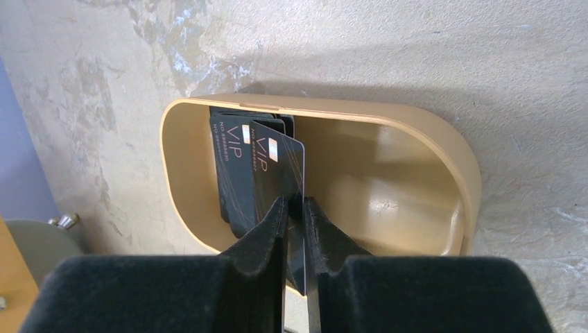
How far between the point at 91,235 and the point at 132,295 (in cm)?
61.4

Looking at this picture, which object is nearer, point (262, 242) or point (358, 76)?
point (262, 242)

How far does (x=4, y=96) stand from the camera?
1.883 ft

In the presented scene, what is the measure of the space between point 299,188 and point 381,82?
0.066 meters

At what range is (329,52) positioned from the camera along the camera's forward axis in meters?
0.159

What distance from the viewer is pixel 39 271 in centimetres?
45.9

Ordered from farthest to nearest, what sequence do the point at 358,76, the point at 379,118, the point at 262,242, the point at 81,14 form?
the point at 81,14, the point at 358,76, the point at 379,118, the point at 262,242

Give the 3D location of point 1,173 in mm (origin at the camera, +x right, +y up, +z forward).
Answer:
(-576, -3, 576)

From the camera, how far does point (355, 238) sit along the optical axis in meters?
0.180

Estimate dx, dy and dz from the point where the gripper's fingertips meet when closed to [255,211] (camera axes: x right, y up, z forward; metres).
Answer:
(-0.025, -0.008, 0.030)

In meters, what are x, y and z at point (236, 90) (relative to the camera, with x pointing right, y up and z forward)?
(-0.043, 0.056, 0.207)

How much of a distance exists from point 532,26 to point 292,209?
0.113m

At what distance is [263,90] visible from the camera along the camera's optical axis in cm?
19.3

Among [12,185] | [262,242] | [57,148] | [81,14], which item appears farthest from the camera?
[12,185]

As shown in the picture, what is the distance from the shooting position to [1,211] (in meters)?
0.578

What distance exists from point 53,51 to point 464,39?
1.546 ft

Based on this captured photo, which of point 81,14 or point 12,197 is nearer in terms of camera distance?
point 81,14

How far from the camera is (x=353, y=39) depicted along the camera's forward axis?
14.9 cm

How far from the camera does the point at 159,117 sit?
27.6 cm

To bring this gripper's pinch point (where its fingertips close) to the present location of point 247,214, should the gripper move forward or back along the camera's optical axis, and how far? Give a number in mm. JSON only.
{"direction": "forward", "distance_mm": 39}

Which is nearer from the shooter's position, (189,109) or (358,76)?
(358,76)

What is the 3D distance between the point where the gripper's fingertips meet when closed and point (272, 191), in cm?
1.7

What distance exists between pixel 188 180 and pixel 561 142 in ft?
0.692

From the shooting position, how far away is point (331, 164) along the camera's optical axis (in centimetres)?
17.5

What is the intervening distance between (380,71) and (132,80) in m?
0.244

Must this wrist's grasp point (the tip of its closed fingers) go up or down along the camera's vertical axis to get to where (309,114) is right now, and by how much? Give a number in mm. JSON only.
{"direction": "up", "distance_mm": 39}

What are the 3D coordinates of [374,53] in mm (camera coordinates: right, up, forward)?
(36, 57, 145)
